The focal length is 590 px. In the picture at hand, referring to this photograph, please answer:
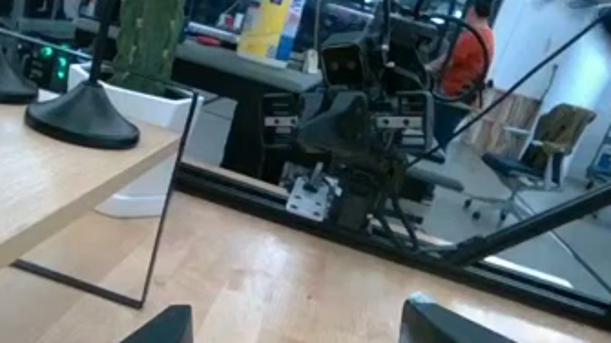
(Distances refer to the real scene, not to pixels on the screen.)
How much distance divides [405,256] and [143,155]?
0.499 meters

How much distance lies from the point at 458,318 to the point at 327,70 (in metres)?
0.535

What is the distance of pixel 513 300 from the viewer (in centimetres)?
77.4

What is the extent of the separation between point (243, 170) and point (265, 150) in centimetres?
6.3

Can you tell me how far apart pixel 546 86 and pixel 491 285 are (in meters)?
4.994

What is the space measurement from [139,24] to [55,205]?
416 millimetres

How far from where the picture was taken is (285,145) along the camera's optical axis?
656 mm

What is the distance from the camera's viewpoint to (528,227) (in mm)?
758

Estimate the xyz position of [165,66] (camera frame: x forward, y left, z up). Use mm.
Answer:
(634, 153, 113)

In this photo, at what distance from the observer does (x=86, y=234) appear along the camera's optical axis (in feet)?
1.831

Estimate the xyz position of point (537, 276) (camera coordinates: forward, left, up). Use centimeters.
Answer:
(85.0, -31.9, -14.7)

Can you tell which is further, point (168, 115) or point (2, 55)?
point (168, 115)

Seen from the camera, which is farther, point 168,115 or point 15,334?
point 168,115

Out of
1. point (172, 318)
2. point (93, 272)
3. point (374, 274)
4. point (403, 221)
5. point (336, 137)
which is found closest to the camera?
point (172, 318)

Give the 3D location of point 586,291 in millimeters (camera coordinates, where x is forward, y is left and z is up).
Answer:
(883, -400, -173)

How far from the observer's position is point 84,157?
11.94 inches

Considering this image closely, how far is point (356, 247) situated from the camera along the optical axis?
2.536ft

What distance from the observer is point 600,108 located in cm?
533.9

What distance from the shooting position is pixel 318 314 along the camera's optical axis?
553 mm

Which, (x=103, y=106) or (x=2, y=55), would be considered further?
(x=2, y=55)

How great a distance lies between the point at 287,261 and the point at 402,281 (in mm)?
147

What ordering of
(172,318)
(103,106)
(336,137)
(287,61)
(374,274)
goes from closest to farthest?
(172,318) < (103,106) < (336,137) < (374,274) < (287,61)

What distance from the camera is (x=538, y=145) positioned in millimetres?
5472
